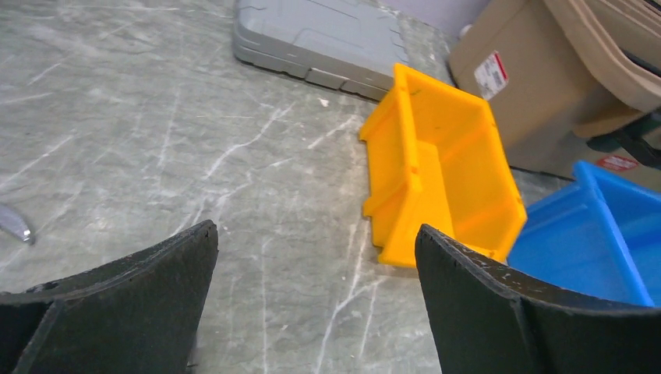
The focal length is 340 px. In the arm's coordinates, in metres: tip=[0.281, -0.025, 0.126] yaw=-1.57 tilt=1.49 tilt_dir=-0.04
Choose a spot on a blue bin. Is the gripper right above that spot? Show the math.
Blue bin: pixel (586, 248)
Where the gripper would land: (252, 296)
Gap right in the image ≈ 0.266 m
Gap up in the image ≈ 0.052 m
Image right, in the arm's axes = (cos(yaw), sin(yaw)) = (cos(-1.57), sin(-1.57)) = (0.001, -1.000)
Image up, in the arm's axes = (-sin(yaw), cos(yaw)) = (1.000, 0.001)
Move = gap right × image right + gap up × image up = 0.266 × (0.001, -1.000) + 0.052 × (1.000, 0.001) = (0.052, -0.266) m
Goal = tip + move = (0.281, -0.025) + (0.052, -0.266) = (0.333, -0.291) m
Distance to move = √(0.052² + (-0.266)²) = 0.271 m
Lined up (within 0.02 m)? 0.271 ≥ 0.02, so no
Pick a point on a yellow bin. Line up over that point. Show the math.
Yellow bin: pixel (441, 181)
Where the gripper would land: (252, 296)
Gap right in the image ≈ 0.194 m
Gap up in the image ≈ 0.153 m
Image right, in the arm's axes = (cos(yaw), sin(yaw)) = (cos(-1.57), sin(-1.57)) = (0.001, -1.000)
Image up, in the arm's axes = (-sin(yaw), cos(yaw)) = (1.000, 0.001)
Move = gap right × image right + gap up × image up = 0.194 × (0.001, -1.000) + 0.153 × (1.000, 0.001) = (0.153, -0.194) m
Goal = tip + move = (0.281, -0.025) + (0.153, -0.194) = (0.434, -0.219) m
Distance to move = √(0.153² + (-0.194)²) = 0.247 m
Lined up before moving (within 0.02 m)? 0.247 ≥ 0.02, so no
